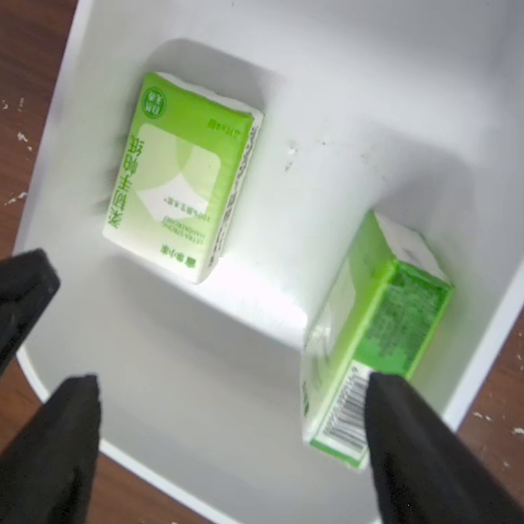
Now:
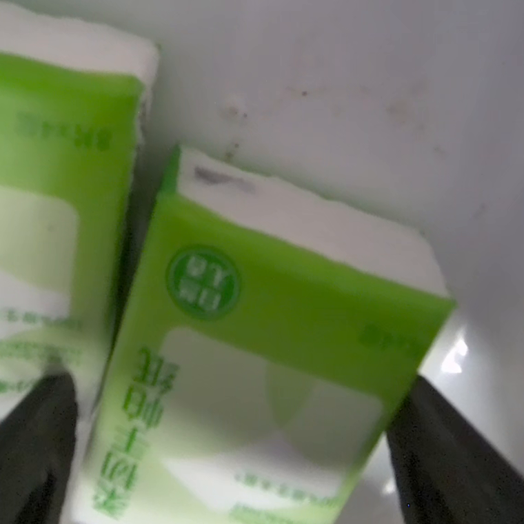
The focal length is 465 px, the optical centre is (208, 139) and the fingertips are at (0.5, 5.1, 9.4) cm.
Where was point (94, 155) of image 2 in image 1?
[231, 139]
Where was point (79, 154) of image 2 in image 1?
[226, 137]
